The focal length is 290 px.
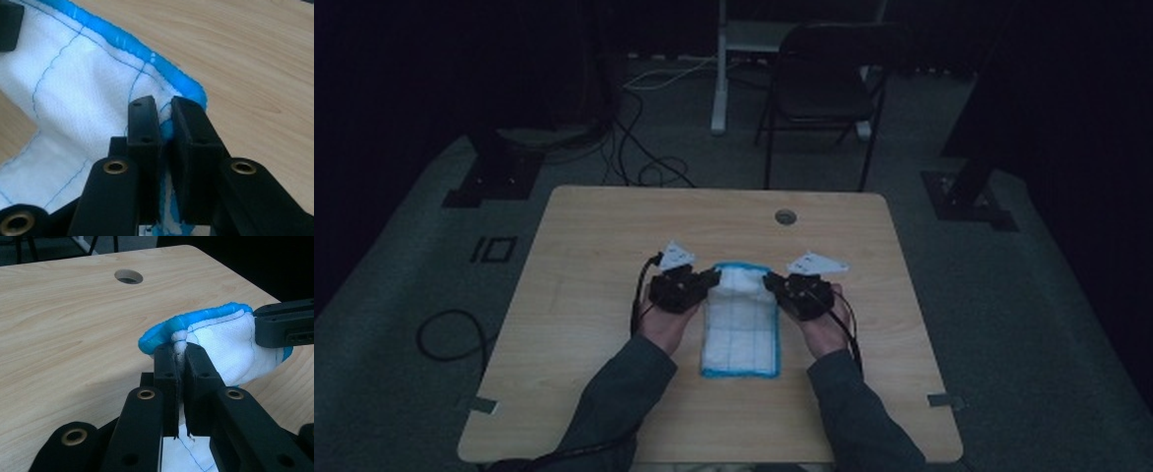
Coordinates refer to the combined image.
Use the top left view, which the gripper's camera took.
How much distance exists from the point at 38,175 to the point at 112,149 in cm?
13.7

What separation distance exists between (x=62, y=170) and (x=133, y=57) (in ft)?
0.415

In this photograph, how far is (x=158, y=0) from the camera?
1.184 ft

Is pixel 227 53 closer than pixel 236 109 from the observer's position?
No

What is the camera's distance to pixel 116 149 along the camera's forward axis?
0.274ft

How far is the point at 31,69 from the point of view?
11.0 centimetres

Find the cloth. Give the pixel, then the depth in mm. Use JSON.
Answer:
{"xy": [70, 74], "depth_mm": 106}

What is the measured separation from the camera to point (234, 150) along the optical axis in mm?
226

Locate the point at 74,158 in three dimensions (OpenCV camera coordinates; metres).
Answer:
(-0.058, 0.028, 0.202)

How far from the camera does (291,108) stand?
10.03 inches

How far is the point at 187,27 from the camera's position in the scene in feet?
1.069

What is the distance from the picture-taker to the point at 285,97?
0.860 ft

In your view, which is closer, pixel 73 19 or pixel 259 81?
pixel 73 19

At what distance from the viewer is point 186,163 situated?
0.250 ft

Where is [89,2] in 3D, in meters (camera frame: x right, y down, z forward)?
(-0.085, -0.145, 0.357)

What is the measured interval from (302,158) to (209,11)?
0.203 m
